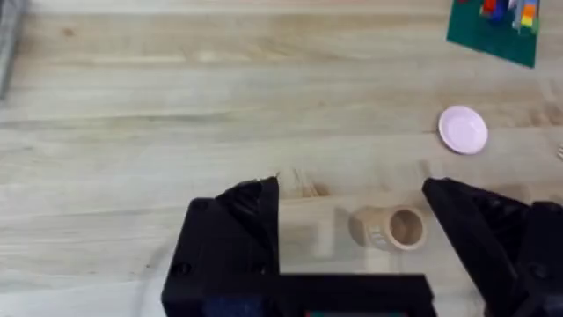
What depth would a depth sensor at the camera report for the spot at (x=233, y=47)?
515 millimetres

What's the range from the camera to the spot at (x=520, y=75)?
555 millimetres

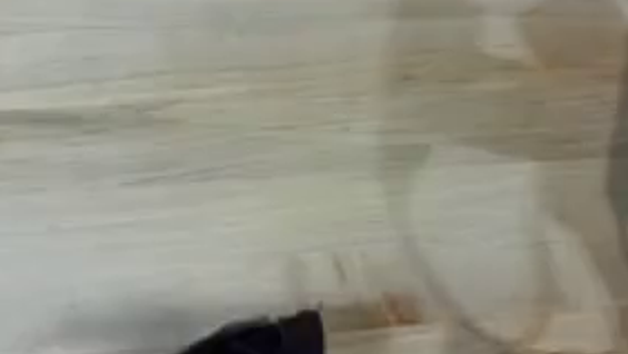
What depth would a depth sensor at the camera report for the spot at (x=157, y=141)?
464 millimetres

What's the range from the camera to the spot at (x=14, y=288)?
434 millimetres

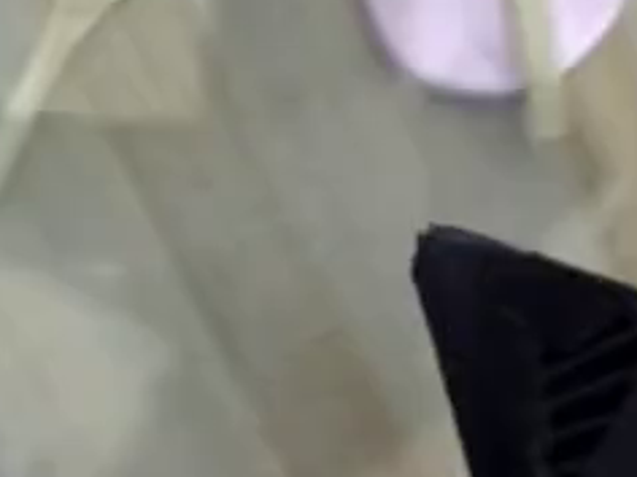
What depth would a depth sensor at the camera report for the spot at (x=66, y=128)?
320 millimetres

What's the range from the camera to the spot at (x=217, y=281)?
349 millimetres

